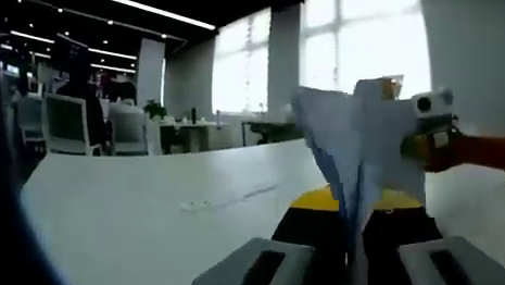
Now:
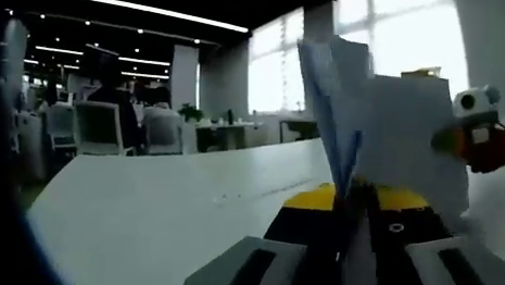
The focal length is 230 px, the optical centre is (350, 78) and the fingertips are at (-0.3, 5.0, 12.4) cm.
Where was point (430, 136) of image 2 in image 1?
[399, 143]
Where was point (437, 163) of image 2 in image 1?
[403, 167]
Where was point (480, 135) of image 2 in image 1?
[440, 139]
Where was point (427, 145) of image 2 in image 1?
[396, 150]
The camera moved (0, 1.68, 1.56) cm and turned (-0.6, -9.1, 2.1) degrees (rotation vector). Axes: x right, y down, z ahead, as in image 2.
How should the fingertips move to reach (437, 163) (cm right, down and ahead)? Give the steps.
Match in image 1: (403, 167)
Lens distortion: too large to triangulate
Depth ≈ 25.9 cm
Right of the camera ≈ 10.8 cm
Down from the camera ≈ 10.6 cm
Offset = (right, down, depth) - fingertips = (10.8, 10.6, 25.9) - (-0.3, 5.0, 12.4) = (11.1, 5.6, 13.5) cm
Between the fingers? no
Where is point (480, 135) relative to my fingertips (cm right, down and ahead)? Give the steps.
Match in image 1: (440, 139)
Lens distortion: too large to triangulate
Depth ≈ 28.2 cm
Right of the camera ≈ 18.4 cm
Down from the camera ≈ 8.0 cm
Offset = (right, down, depth) - fingertips = (18.4, 8.0, 28.2) - (-0.3, 5.0, 12.4) = (18.7, 3.0, 15.8) cm
Between the fingers? no
